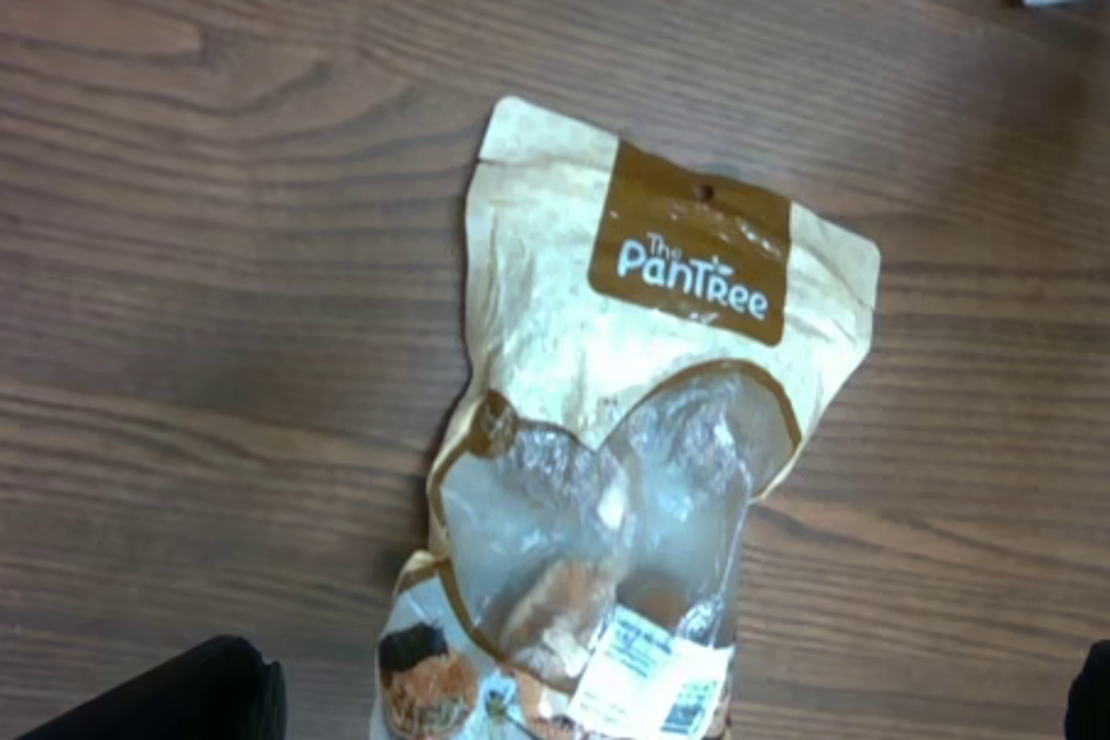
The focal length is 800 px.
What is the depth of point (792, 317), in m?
0.278
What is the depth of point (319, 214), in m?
0.268
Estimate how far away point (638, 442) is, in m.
0.258
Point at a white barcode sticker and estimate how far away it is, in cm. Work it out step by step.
Location: (650, 687)
Edges: (589, 661), (712, 710)
Span in the image = √((712 − 589)² + (710 − 661)²) = 132 px
True span ≈ 4.5 cm
Depth = focal length × true span / span in the image = 800 × 4.5 / 132 = 27.3 cm
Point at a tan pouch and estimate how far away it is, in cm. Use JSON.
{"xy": [672, 295], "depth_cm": 26.2}
